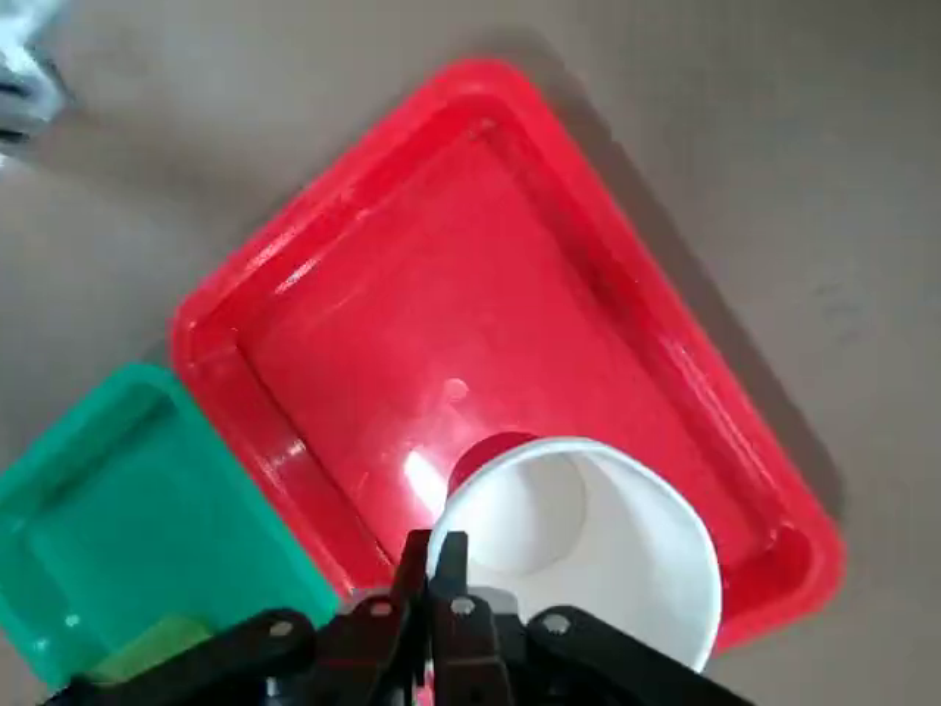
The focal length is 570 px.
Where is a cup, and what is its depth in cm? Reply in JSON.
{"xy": [569, 522], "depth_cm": 19.7}
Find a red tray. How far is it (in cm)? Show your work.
Position in the image: (456, 294)
Edge pixels: (316, 559), (681, 303)
Span in pixels = sqrt((681 - 316)^2 + (559 - 303)^2) = 446 px
True span ≈ 23.1 cm
Distance from the camera = focal length * true span / span in pixels = 570 * 23.1 / 446 = 29.5 cm
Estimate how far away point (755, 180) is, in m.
0.273
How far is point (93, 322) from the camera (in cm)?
37.5
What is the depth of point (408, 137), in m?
0.270
